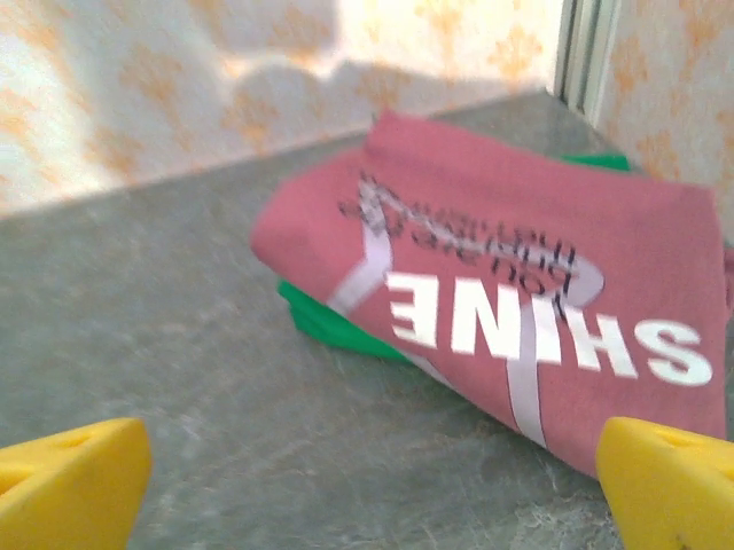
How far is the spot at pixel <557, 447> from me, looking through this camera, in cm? about 18.5 cm
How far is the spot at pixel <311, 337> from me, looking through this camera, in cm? about 28.6 cm
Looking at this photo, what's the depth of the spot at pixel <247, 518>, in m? about 0.213 m
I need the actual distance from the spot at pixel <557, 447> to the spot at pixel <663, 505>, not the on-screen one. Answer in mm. about 119 mm
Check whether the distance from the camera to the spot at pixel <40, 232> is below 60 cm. yes
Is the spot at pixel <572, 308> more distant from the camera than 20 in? no
